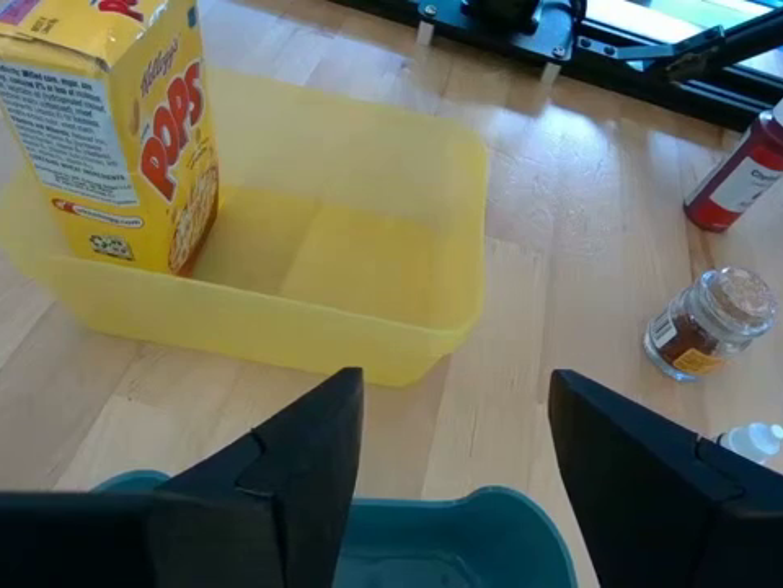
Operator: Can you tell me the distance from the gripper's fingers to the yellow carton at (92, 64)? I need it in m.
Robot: 0.14 metres
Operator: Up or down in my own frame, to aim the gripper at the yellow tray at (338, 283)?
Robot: Down
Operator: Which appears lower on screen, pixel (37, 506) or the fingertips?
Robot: Pixel (37, 506)
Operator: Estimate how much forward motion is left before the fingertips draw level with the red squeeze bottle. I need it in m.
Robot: 0.22 metres
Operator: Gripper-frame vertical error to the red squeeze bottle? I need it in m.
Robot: Up: 0.04 metres
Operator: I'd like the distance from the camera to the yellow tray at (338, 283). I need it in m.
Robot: 0.28 metres
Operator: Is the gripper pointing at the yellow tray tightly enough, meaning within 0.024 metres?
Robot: No
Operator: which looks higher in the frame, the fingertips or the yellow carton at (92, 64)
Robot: The yellow carton at (92, 64)
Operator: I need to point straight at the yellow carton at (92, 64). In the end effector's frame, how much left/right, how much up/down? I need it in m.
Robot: Left: 0.10 metres, up: 0.07 metres
